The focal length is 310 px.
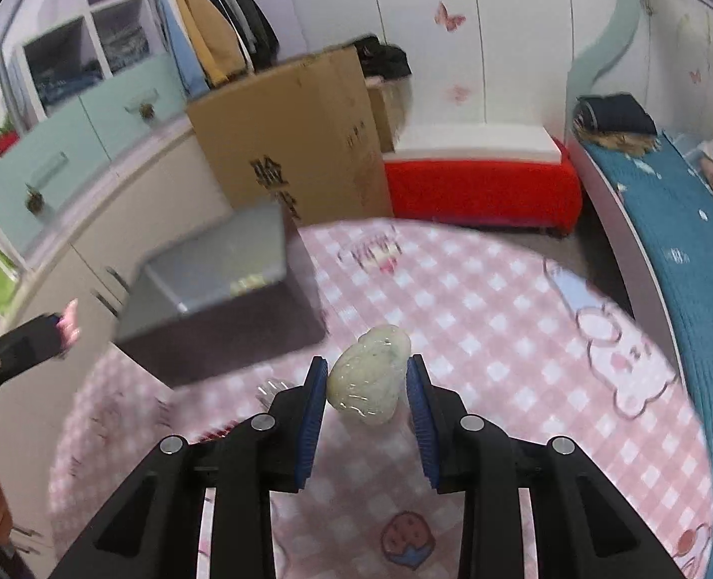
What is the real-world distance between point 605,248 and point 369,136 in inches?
42.24

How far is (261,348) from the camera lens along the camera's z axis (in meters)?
0.197

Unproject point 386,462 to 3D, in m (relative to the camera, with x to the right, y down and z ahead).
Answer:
(0.015, 0.093, 0.147)

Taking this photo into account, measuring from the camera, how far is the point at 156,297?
185 mm

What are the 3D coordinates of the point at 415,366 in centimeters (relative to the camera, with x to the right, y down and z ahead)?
(2.2, 2.9, 11.3)

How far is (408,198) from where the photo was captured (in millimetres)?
1172

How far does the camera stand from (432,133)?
1140 millimetres

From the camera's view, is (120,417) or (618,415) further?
(120,417)

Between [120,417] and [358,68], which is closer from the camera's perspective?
[120,417]

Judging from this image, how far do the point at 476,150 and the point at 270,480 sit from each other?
1165 millimetres

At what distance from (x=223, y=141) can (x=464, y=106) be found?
99.9 cm

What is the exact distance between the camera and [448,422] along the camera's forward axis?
3.13 inches

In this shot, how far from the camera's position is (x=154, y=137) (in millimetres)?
736

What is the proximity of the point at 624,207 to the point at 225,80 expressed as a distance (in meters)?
1.302

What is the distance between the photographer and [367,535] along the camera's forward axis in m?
0.122

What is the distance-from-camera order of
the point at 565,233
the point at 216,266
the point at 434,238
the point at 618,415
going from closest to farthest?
the point at 618,415 → the point at 216,266 → the point at 434,238 → the point at 565,233

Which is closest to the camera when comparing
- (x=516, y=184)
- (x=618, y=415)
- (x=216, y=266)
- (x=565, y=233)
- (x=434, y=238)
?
(x=618, y=415)

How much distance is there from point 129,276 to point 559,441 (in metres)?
0.879

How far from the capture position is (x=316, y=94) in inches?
23.64

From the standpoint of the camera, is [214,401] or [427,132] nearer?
[214,401]

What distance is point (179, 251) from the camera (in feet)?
0.717

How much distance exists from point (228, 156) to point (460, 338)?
2.857 feet

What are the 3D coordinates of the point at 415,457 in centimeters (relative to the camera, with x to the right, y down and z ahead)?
(3.0, 8.9, 14.6)
